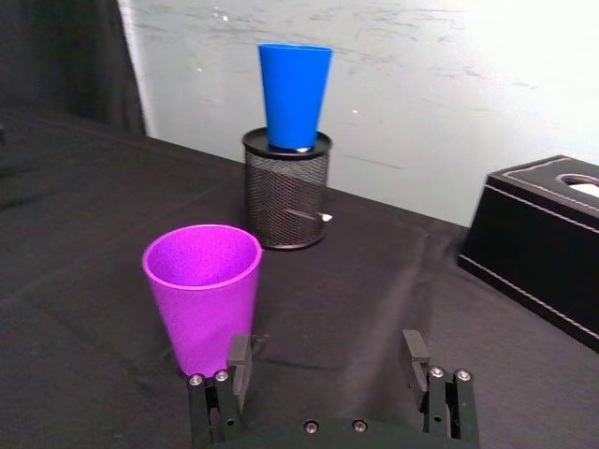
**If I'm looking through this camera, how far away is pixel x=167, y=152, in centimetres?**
~57.8 cm

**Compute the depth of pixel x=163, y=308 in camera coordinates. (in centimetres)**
~19.1 cm

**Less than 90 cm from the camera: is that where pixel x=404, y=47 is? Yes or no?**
yes

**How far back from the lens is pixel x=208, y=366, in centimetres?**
~21.7 cm

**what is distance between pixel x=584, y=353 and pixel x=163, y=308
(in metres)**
~0.293 m

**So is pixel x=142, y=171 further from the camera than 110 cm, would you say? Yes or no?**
no

